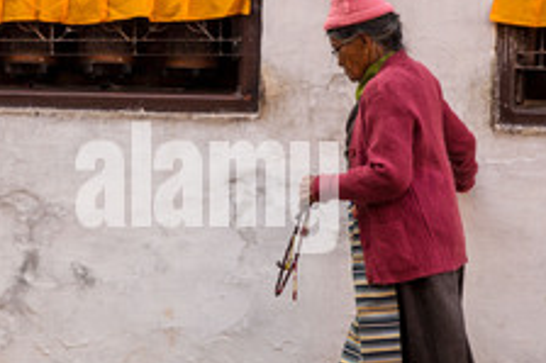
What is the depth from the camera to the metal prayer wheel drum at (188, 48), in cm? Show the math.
Edges: (164, 53), (218, 53)
Actual span across the line of sight ≈ 23.0 cm
Span in pixels = 218 − 164 = 54 px
Focal length ≈ 1300 px
Distance = focal length × actual span / span in pixels = 1300 × 23.0 / 54 = 553.7 cm
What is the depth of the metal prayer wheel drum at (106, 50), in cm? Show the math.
Edges: (109, 24), (109, 83)
Actual span across the line of sight ≈ 25.5 cm
Span in pixels = 83 − 24 = 59 px
Distance = focal length × actual span / span in pixels = 1300 × 25.5 / 59 = 561.9 cm
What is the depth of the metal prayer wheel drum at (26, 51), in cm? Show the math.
Edges: (28, 24), (28, 78)
Actual span across the line of sight ≈ 23.5 cm
Span in pixels = 78 − 24 = 54 px
Distance = focal length × actual span / span in pixels = 1300 × 23.5 / 54 = 565.7 cm
